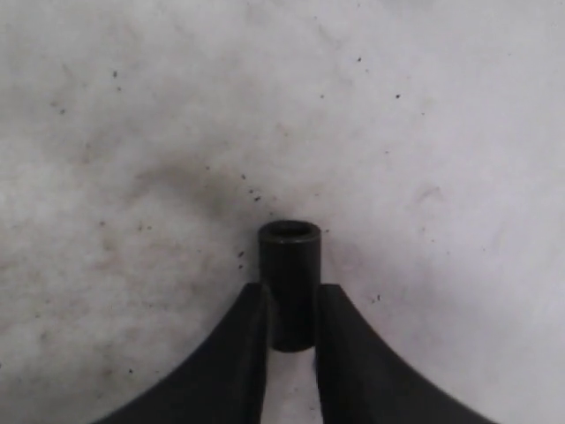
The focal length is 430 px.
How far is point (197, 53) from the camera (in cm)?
11.2
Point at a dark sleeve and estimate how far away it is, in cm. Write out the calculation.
Location: (290, 266)
Endpoints: (289, 220), (289, 352)
Apparent size = 352 − 220 = 132 px
True size ≈ 3.7 cm
Depth = focal length × true size / apparent size = 430 × 3.7 / 132 = 12.1 cm
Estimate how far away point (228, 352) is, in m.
0.081
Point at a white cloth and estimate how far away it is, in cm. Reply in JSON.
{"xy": [424, 132], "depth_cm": 15.0}
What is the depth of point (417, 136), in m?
0.149
